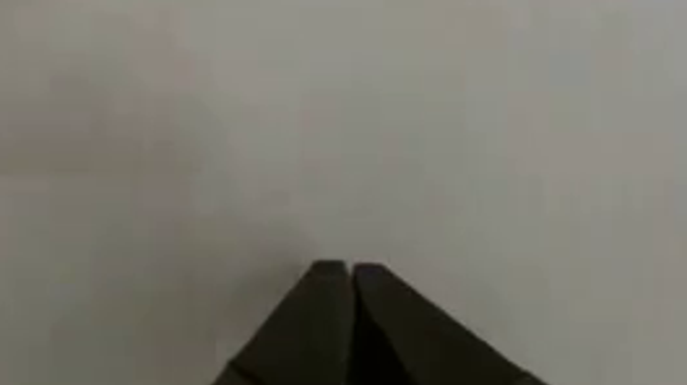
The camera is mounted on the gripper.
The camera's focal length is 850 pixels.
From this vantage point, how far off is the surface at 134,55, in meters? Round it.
I'd say 0.11 meters.
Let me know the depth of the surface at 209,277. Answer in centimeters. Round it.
11 centimeters or so.
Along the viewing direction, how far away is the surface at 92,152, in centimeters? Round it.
It's roughly 11 centimeters from the lens.
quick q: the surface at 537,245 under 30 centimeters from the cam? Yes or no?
Yes.
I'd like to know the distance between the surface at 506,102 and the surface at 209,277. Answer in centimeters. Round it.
~5 centimeters
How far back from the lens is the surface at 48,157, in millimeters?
106 millimeters, roughly.
